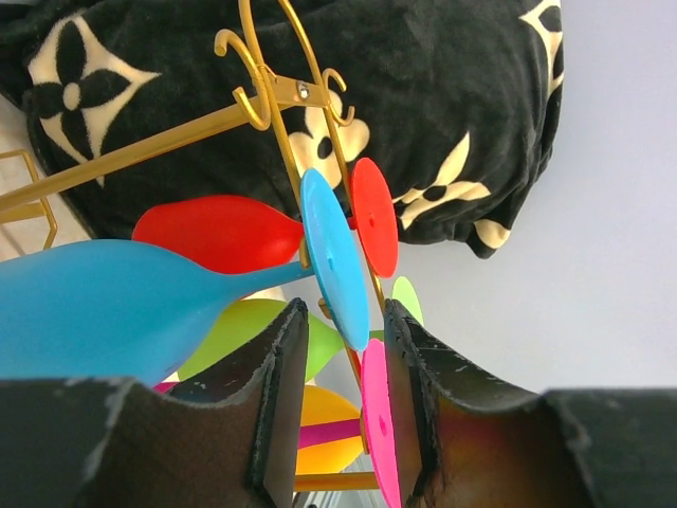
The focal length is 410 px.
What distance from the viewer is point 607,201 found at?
0.617 metres

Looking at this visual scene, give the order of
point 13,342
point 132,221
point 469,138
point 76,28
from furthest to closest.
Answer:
point 469,138 → point 132,221 → point 76,28 → point 13,342

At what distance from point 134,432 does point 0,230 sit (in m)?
0.439

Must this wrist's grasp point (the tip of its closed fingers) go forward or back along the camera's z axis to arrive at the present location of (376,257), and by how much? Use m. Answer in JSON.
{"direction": "forward", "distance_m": 0.096}

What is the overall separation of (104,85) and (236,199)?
0.202 metres

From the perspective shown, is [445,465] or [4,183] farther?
[4,183]

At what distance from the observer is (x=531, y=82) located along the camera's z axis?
1.618ft

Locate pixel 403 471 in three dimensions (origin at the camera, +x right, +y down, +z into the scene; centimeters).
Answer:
(1.3, 4.8, 9.1)

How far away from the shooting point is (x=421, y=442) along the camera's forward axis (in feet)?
0.230

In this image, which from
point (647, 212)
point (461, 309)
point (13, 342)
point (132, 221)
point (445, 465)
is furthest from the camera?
point (461, 309)

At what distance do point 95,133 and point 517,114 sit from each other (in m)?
0.462

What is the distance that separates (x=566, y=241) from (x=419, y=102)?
370mm

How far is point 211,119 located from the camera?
214mm

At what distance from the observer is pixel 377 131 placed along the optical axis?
1.471 feet

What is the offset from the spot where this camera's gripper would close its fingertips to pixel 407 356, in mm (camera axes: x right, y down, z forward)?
(14, 4, -55)

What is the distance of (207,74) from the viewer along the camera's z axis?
1.278ft

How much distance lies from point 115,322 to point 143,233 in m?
0.133

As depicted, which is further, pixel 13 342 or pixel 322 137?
pixel 322 137

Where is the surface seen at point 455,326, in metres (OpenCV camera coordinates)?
(0.206, 0.133, 0.764)

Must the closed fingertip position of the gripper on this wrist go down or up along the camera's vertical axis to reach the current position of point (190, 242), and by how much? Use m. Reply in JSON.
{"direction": "up", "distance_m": 0.027}

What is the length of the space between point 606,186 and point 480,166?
231 mm

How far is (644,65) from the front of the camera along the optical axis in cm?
55.2

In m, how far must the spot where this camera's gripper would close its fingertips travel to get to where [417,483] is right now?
0.078

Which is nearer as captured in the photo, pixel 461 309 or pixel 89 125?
pixel 89 125

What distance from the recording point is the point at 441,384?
0.242 ft

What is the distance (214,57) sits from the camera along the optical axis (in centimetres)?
39.1

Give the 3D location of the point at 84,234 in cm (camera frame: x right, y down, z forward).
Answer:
(-27.7, -2.2, 43.6)
